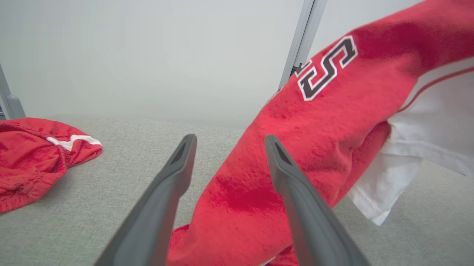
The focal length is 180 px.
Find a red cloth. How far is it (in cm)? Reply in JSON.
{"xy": [331, 128], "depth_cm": 15.2}
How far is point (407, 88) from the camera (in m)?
0.151
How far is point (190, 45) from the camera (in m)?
0.593
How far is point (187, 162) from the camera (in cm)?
8.4
